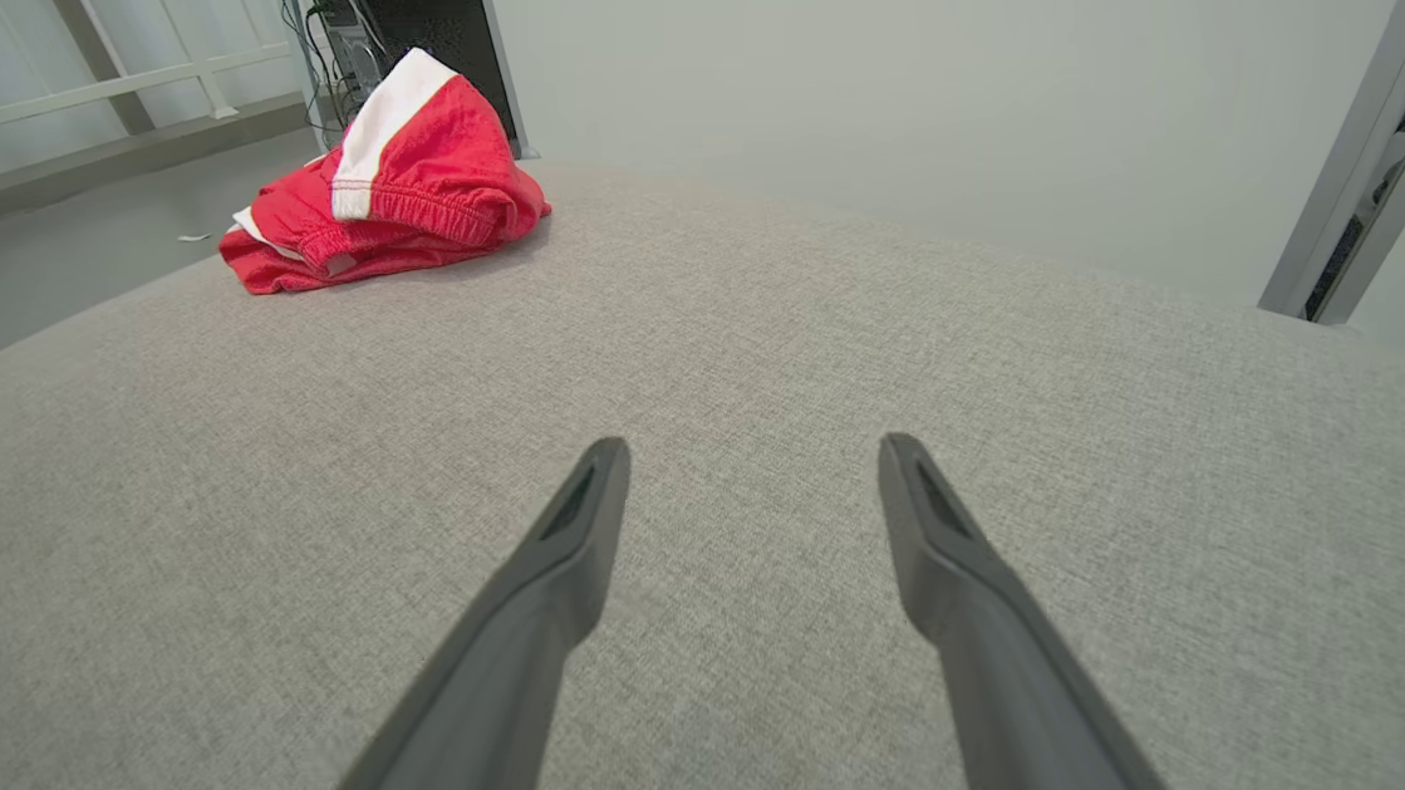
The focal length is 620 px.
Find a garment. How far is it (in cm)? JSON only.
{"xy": [388, 180], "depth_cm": 30.1}
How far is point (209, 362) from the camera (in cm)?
28.1
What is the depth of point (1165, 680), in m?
0.133
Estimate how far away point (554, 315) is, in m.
0.280
